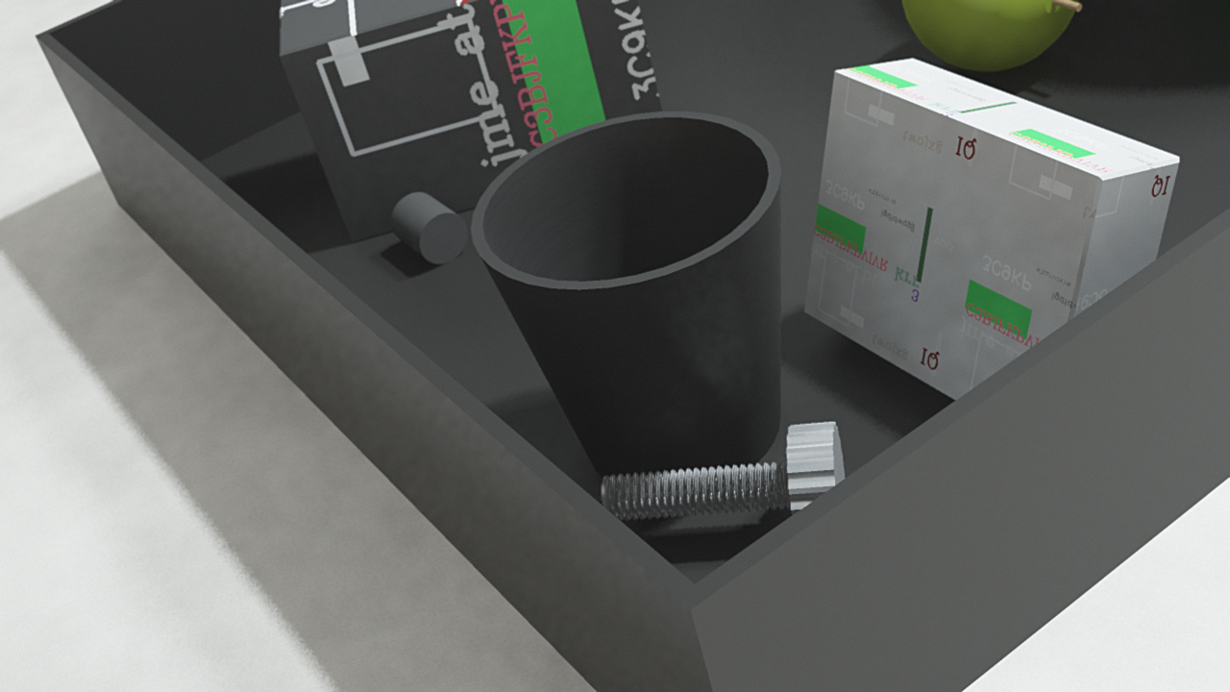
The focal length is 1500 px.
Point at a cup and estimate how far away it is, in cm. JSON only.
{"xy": [658, 332], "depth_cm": 34.6}
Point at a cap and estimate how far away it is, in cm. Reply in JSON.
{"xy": [429, 228], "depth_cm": 49.3}
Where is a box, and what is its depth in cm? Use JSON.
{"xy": [971, 220], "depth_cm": 36.4}
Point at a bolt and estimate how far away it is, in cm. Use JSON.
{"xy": [736, 484], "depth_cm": 36.1}
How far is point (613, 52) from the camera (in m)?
0.501
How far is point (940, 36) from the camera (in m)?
0.501
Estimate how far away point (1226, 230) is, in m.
0.312
